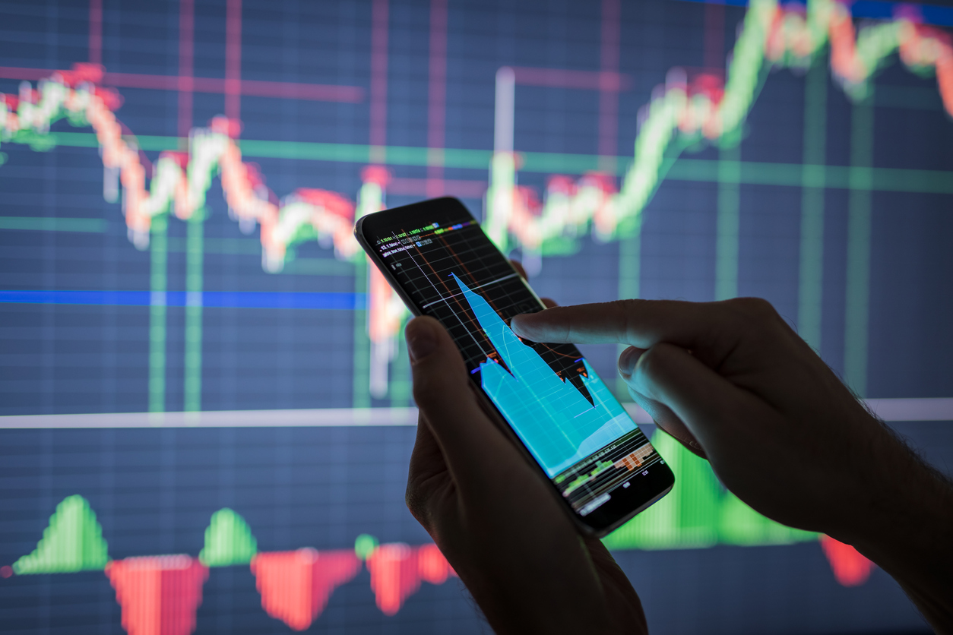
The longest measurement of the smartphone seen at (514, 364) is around 14.3 centimetres.
